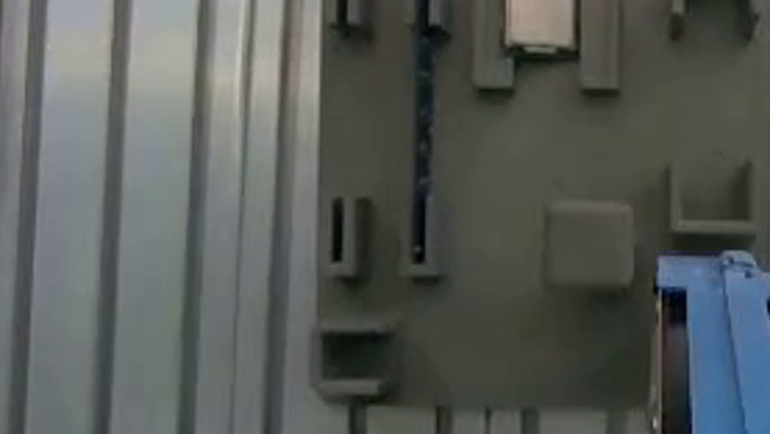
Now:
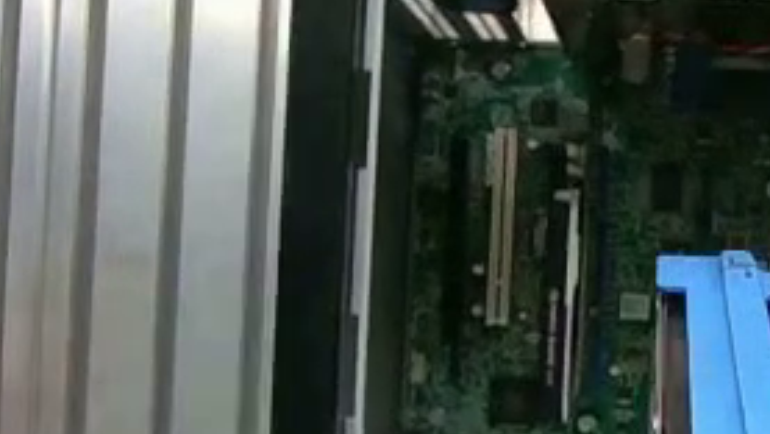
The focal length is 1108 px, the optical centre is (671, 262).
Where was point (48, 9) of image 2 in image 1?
out of view
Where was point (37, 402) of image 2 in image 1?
out of view
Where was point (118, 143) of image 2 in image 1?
out of view
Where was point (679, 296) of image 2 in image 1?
on the gripper
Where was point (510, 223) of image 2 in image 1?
out of view
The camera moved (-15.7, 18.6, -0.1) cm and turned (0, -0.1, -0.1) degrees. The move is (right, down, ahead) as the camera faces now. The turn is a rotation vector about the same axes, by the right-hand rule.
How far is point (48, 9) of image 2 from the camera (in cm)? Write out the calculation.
Match in image 1: out of view, so can't triangulate
Depth by eye: about 50.9 cm
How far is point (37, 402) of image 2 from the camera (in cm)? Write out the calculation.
Match in image 1: out of view, so can't triangulate
Depth by eye: about 50.5 cm
